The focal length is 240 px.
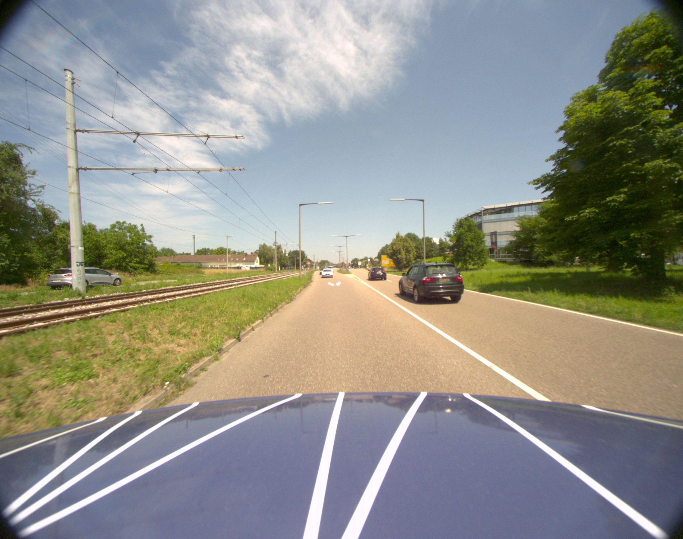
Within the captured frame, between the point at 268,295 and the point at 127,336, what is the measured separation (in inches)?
284

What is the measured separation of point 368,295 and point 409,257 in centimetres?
4684

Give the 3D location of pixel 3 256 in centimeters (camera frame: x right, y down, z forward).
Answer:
(-1956, -74, 1412)

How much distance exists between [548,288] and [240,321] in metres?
15.4

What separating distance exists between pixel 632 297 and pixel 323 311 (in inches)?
454

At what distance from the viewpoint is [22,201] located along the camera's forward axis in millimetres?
14770

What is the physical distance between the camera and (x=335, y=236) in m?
56.6

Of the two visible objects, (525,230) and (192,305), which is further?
(525,230)

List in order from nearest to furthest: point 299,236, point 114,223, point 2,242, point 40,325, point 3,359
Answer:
1. point 3,359
2. point 40,325
3. point 2,242
4. point 299,236
5. point 114,223

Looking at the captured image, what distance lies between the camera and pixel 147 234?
39.6 metres

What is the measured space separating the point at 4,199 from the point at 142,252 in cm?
2679

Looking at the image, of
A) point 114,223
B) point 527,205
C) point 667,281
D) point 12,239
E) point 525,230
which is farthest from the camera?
point 527,205

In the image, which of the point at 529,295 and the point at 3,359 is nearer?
the point at 3,359

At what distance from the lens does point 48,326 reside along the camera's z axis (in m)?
6.03

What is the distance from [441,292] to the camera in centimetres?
785

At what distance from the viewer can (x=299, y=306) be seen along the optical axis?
11.3m

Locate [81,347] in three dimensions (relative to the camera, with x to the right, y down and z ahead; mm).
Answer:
(-3859, 1153, 3610)

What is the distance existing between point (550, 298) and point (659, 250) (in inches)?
130

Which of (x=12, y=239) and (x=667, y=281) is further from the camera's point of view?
(x=12, y=239)

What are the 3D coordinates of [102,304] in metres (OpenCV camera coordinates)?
(-8.95, 1.31, 9.12)

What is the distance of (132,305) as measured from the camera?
9.42 m

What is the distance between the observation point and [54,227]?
1711 cm

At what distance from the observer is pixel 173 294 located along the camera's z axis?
13.1 m
